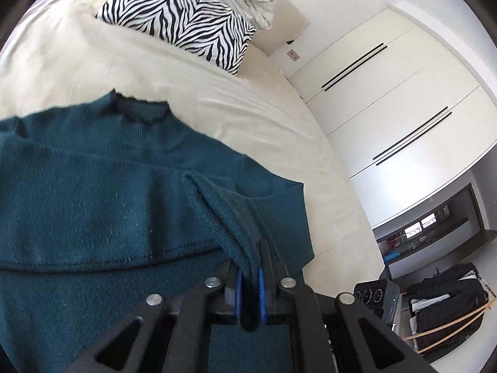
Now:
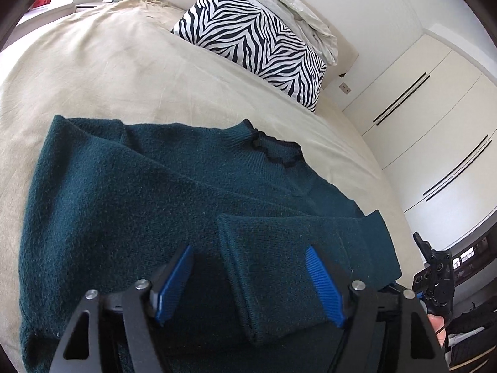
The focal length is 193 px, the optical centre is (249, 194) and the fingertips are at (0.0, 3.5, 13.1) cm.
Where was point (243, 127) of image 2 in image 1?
[107, 95]
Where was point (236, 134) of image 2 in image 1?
[97, 103]
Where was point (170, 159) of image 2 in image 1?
[42, 136]
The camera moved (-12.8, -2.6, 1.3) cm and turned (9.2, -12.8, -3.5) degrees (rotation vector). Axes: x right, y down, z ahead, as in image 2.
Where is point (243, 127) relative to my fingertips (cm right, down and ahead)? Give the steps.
Match in image 1: (107, 95)
Lens distortion: too large to triangulate
Estimated depth ≈ 21.9 cm
Right of the camera ≈ -0.7 cm
Down from the camera ≈ -8.0 cm
From the fingertips = (right, down, depth) − fingertips = (-0.7, -8.0, 21.9) − (0.0, 3.5, 13.1) = (-0.7, -11.5, 8.8) cm
Is that point where the fingertips would close? no
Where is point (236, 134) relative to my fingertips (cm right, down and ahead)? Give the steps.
Match in image 1: (97, 103)
Lens distortion: too large to triangulate
Estimated depth ≈ 21.0 cm
Right of the camera ≈ -1.6 cm
Down from the camera ≈ -6.8 cm
From the fingertips = (right, down, depth) − fingertips = (-1.6, -6.8, 21.0) − (0.0, 3.5, 13.1) = (-1.6, -10.3, 7.9) cm
Is that point where the fingertips would close? no
